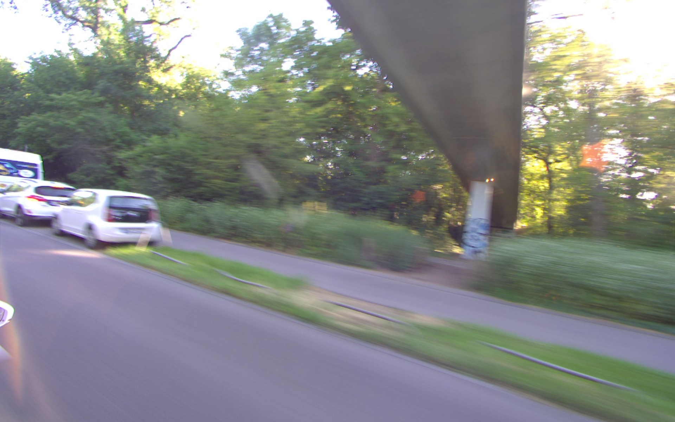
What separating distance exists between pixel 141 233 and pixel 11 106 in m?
17.1

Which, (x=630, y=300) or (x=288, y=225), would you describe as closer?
(x=630, y=300)

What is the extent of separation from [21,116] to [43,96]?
2.08 meters

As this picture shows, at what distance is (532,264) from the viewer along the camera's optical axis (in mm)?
7966

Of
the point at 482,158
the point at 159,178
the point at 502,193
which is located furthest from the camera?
the point at 502,193

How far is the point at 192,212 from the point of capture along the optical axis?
49.5 feet

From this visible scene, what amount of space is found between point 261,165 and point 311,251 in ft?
16.9

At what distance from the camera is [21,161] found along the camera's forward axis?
14.7 metres

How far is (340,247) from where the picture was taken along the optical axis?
35.3 ft

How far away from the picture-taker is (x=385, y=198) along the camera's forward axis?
2003 cm

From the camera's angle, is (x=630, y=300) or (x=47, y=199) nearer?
(x=630, y=300)

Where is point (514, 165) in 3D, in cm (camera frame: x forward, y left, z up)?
(1867, -944, 283)

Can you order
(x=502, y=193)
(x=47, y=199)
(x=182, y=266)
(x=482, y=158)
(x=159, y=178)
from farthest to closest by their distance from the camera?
1. (x=502, y=193)
2. (x=482, y=158)
3. (x=159, y=178)
4. (x=47, y=199)
5. (x=182, y=266)

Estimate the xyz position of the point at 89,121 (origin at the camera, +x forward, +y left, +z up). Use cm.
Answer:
(1887, 1359, 521)

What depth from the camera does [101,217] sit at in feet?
28.4

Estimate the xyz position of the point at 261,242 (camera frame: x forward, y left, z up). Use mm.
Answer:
(12080, 2699, -748)

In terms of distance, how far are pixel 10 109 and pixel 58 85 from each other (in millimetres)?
2789

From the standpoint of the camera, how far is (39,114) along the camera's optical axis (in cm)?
1973

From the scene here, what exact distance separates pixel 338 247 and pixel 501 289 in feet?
15.3

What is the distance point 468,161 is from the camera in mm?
17057

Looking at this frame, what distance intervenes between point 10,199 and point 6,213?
2.04ft

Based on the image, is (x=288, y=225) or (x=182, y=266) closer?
(x=182, y=266)

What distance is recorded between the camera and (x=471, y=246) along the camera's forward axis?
19.8m
